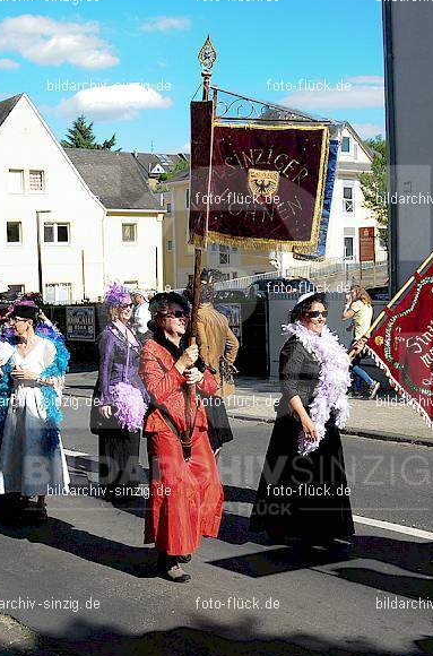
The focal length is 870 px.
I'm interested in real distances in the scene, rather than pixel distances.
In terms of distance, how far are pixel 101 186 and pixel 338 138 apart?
4729 centimetres

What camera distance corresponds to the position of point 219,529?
7.37m

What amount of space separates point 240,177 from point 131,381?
110 inches

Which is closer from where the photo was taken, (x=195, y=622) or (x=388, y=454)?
(x=195, y=622)

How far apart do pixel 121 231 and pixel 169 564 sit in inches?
1817

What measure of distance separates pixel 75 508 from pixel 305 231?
3.59 metres

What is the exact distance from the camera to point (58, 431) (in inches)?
302

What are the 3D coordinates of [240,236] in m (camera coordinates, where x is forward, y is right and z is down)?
(6.22, 0.17, -0.65)

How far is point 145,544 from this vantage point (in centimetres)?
668

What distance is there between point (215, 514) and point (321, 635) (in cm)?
130

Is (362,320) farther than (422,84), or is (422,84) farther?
(422,84)

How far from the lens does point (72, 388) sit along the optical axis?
63.3ft

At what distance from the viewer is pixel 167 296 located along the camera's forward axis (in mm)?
6147

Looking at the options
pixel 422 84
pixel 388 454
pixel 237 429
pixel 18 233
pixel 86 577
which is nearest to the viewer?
pixel 86 577

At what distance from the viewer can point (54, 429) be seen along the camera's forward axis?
300 inches

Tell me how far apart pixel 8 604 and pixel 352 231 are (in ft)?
177

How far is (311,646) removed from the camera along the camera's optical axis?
4.92 m

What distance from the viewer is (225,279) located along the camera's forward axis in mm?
52867

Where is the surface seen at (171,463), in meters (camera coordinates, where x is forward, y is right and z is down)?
(5.92, -0.31, 0.92)

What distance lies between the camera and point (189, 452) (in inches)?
240

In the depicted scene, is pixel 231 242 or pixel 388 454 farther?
pixel 388 454

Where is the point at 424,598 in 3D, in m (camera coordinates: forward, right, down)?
(5.61, 1.36, 1.76)

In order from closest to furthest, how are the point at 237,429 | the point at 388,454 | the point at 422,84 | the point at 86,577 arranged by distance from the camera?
the point at 86,577
the point at 388,454
the point at 237,429
the point at 422,84
